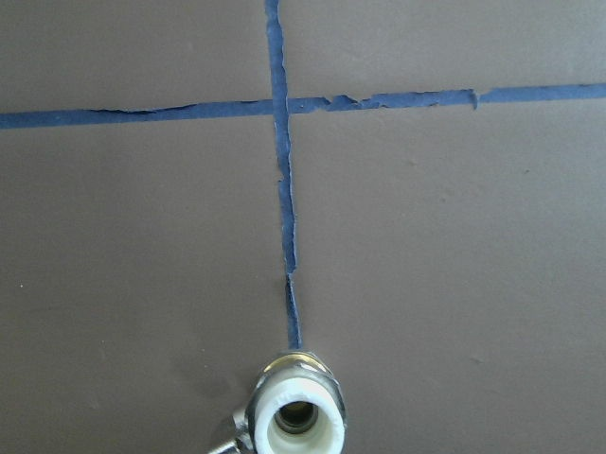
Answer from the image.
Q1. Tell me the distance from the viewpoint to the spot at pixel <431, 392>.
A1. 26.1cm

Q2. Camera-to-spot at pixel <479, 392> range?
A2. 26.3cm

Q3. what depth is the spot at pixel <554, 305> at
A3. 27.3cm

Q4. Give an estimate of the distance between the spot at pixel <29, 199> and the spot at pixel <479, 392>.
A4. 29.1cm

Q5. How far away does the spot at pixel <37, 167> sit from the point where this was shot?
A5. 26.2cm

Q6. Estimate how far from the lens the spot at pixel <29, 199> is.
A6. 26.0cm

